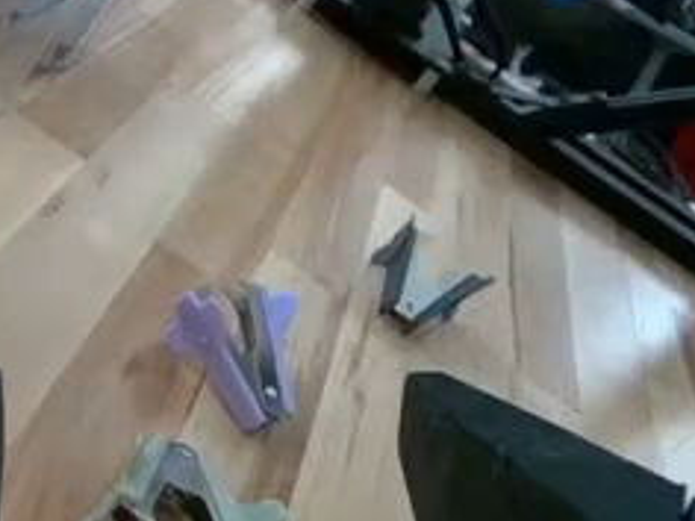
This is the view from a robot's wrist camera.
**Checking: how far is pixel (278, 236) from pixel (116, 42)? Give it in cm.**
14.7 cm

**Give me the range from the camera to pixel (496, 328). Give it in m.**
0.522 m

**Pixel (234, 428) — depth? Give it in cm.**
33.4 cm

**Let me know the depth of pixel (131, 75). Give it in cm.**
48.2 cm

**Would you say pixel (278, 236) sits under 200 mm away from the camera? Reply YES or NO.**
NO

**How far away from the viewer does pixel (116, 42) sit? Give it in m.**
0.499 m

